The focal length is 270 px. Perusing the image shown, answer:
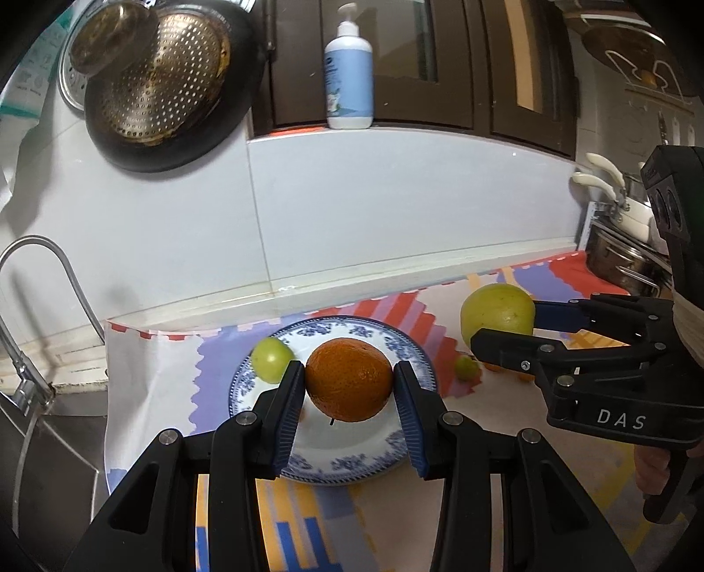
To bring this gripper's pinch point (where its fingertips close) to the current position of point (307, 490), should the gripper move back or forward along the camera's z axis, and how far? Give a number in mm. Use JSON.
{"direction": "forward", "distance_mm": 52}

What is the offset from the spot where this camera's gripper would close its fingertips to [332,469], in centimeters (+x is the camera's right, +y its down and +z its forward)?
(-1.3, 10.5, 6.0)

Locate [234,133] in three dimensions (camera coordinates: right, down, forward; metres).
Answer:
(-0.127, -0.184, 0.240)

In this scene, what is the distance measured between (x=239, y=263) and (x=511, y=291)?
306 millimetres

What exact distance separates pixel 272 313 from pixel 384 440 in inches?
8.93

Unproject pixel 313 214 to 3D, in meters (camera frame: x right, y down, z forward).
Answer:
(-0.043, -0.105, 0.322)

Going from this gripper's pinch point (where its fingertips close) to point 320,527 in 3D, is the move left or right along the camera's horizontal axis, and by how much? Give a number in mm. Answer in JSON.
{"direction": "left", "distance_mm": 22}

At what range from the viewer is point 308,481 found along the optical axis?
17.9 centimetres

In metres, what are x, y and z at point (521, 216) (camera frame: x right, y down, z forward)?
(0.325, -0.155, 0.419)

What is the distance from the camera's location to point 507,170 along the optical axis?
35.8cm

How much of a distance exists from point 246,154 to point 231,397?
0.266m

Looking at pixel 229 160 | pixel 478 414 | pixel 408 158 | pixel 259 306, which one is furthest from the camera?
pixel 259 306

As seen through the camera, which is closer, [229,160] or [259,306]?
[229,160]

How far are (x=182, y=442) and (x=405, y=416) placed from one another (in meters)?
0.076

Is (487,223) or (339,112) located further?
(487,223)

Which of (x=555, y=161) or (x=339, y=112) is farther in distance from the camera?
(x=555, y=161)

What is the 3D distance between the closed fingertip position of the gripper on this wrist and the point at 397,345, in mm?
190

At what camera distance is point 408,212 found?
0.356 m

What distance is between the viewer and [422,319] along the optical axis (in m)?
0.365

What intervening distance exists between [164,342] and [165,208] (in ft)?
0.585

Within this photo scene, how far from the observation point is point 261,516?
15.9cm

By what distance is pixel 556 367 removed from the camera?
0.086 m

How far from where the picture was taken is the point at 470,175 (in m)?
0.348

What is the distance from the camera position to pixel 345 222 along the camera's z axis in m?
0.340

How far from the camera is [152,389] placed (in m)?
0.269

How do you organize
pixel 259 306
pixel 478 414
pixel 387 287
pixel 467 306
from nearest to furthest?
pixel 467 306 < pixel 478 414 < pixel 259 306 < pixel 387 287

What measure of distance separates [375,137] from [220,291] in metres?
0.284
